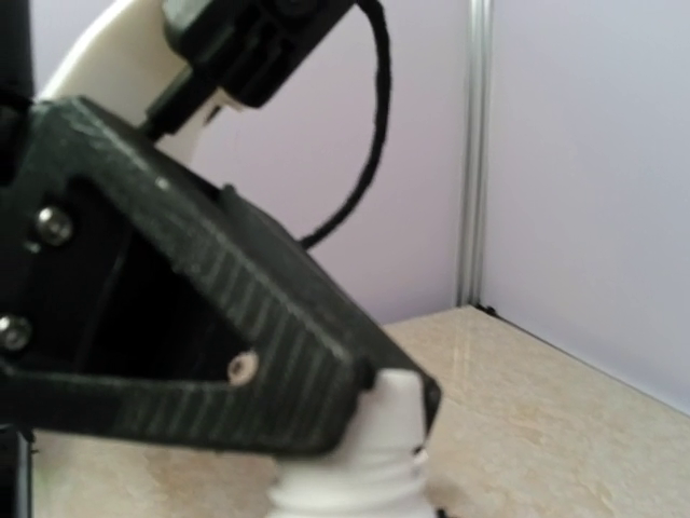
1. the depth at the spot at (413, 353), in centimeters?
77.8
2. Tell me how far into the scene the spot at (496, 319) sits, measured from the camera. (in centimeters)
89.1
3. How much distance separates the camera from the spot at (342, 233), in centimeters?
85.0
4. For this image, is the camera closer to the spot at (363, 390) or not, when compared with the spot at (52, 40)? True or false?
True.
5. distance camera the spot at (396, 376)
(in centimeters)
8.3
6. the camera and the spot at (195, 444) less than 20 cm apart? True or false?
True.
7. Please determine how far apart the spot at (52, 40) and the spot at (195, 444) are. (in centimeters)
65.8
